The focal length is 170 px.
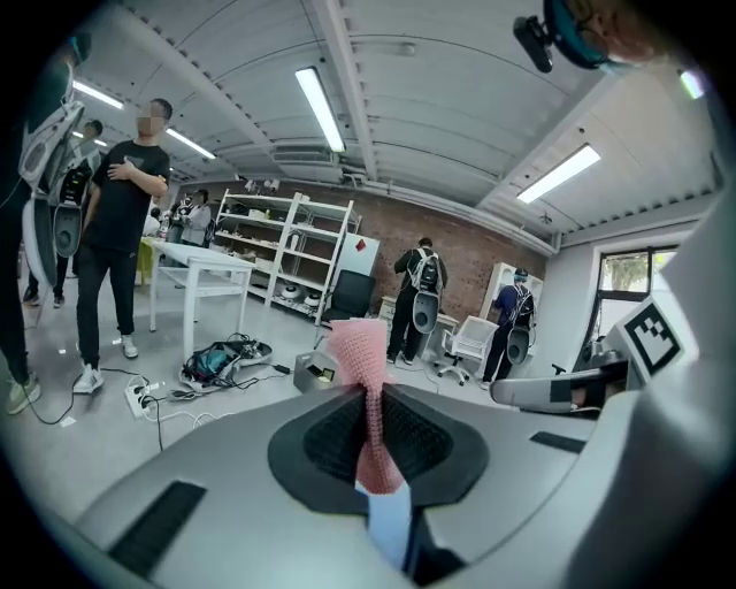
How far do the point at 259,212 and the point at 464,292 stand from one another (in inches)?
157.08

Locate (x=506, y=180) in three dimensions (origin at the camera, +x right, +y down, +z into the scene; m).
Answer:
(1.714, -1.509, 1.643)

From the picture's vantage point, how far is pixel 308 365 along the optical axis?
1315 mm

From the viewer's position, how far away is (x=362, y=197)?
119.09 inches

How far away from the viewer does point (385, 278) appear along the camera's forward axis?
3047mm

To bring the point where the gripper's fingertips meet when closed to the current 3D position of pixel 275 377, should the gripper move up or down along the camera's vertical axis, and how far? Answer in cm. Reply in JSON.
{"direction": "down", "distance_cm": 56.9}

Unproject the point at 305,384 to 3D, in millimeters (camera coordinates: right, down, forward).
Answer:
(-466, 607, 1096)

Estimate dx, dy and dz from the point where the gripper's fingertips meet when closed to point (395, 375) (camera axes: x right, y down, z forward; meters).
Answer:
(0.238, 0.795, 1.686)

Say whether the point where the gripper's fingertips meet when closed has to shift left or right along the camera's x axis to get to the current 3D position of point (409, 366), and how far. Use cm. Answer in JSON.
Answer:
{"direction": "right", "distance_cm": 47.7}

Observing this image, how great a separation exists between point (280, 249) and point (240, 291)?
1.580 meters

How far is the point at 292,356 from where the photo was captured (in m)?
1.578

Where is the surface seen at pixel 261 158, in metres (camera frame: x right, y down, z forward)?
(-2.351, -2.973, 2.738)

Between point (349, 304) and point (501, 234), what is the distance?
2995 mm

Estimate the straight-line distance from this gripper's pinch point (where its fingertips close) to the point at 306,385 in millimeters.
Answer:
1223

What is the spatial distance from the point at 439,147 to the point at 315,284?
2669 mm

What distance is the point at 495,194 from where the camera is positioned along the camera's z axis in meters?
2.043

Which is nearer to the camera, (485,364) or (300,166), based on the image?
(485,364)

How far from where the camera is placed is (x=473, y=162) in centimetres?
180.0

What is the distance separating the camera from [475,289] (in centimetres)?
284.8

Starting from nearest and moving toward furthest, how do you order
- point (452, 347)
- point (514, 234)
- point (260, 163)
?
point (452, 347) < point (514, 234) < point (260, 163)

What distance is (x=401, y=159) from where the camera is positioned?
226.6 centimetres

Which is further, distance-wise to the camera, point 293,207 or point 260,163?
point 260,163

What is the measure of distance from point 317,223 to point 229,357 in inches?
110.70

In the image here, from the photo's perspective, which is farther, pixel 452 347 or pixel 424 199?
pixel 424 199

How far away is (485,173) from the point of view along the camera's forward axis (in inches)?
73.65

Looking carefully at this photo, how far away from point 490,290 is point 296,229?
11.473 ft

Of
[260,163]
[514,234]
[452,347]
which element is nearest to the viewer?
[452,347]
